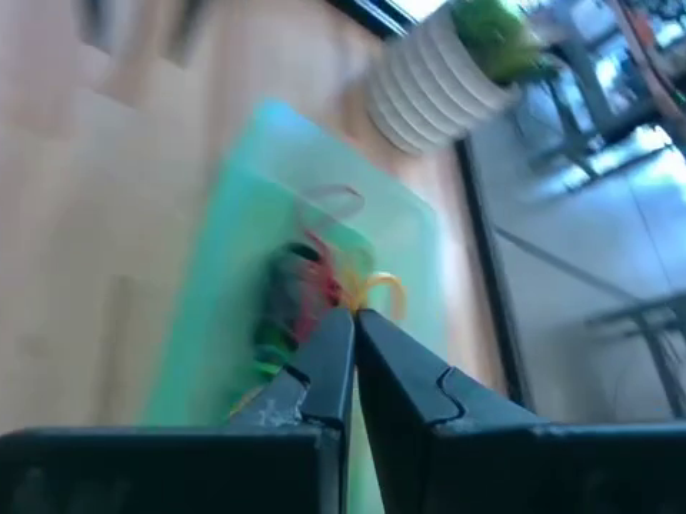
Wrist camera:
Query: How far back from the lens is the point at <403, 179> (m)?
Result: around 0.52m
Query: the depth at the point at <650, 239> (m)?
Result: around 3.83m
Query: Which one is closer up, the point at <383, 86> or the point at <609, 393>?
Result: the point at <383, 86>
Query: Guess how far the point at <575, 140> is from the lens. Answer in m.
Result: around 3.41m
Query: How far is the point at <550, 351> from me, looking through this camera (m)?
Result: around 2.37m
